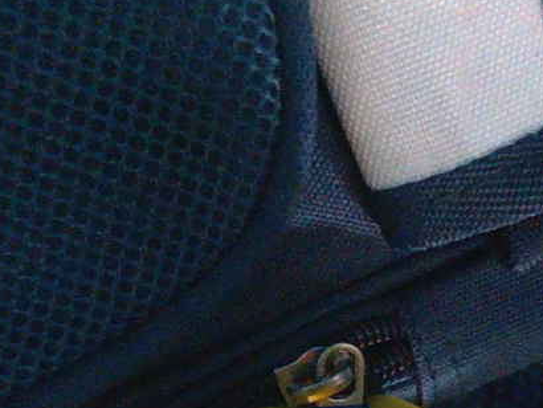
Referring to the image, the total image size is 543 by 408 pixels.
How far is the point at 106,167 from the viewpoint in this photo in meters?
0.081

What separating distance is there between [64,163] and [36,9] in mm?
21

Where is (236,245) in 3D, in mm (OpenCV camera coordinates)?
(-5, 7, 84)

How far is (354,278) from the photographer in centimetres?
9.2

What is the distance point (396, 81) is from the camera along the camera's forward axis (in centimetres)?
7.9

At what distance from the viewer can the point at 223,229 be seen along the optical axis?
83 millimetres

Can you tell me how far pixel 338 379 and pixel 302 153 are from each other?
0.037 m

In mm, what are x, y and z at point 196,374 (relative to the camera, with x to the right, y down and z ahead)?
(-13, 30, 91)

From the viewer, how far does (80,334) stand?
83 mm

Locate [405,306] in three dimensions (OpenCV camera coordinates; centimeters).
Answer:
(2.5, 1.9, 9.3)

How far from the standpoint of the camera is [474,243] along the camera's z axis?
93mm

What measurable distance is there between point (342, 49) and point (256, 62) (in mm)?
13

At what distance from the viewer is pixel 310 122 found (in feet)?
0.262

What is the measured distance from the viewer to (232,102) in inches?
3.09

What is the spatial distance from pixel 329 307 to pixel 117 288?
0.036 metres

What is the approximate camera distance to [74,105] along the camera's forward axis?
0.078 metres

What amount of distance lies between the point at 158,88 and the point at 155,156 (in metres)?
0.010

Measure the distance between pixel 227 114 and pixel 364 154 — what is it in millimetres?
23
